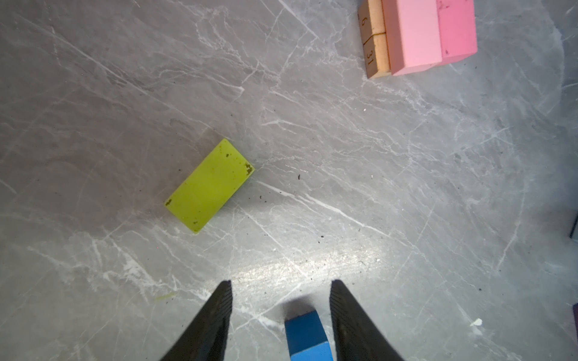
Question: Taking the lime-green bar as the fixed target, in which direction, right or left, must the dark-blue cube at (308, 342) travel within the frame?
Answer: left

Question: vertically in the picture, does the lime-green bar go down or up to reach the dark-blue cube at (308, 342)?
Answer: down

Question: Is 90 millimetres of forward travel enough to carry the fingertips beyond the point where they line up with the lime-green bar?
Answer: Yes.

